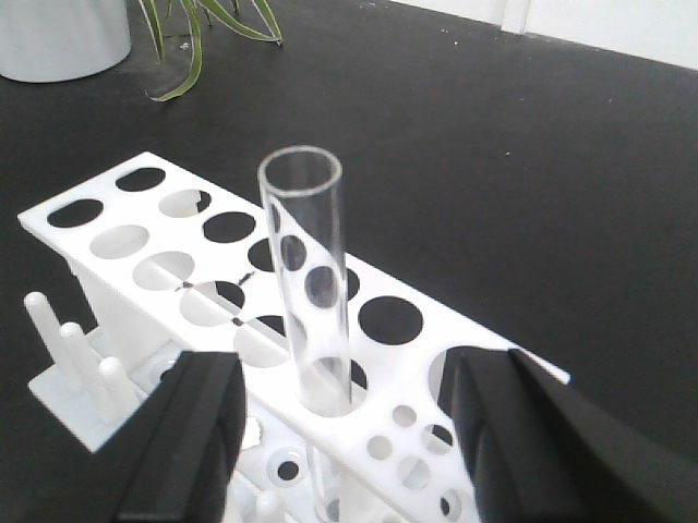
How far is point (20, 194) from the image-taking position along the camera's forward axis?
1.348 feet

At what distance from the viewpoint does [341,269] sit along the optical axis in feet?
0.445

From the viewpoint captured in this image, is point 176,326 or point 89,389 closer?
point 176,326

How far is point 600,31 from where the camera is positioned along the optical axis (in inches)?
24.66

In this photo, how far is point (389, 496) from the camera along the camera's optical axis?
152 mm

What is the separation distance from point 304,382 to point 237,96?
1.408 feet

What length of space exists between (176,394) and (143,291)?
11.6 centimetres

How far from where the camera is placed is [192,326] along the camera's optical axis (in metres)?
0.192

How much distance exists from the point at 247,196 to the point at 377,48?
0.314 m

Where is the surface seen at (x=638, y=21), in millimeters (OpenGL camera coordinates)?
(321, 245, -599)

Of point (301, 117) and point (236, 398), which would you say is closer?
point (236, 398)

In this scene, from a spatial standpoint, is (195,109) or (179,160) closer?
(179,160)

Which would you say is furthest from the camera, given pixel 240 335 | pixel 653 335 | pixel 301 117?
pixel 301 117

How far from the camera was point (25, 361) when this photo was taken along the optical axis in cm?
29.7

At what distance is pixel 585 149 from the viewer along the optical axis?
0.467 meters

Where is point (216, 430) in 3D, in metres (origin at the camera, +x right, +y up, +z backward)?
(-0.022, -0.032, -0.093)

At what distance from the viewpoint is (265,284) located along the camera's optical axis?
0.207 meters

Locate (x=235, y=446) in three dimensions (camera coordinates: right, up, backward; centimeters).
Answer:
(-2.2, -4.0, -10.7)

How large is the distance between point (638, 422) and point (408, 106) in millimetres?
347

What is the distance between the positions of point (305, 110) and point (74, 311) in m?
0.283

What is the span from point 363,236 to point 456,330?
0.190 meters

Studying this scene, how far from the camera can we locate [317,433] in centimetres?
16.5

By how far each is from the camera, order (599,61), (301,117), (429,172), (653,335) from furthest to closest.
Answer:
(599,61), (301,117), (429,172), (653,335)
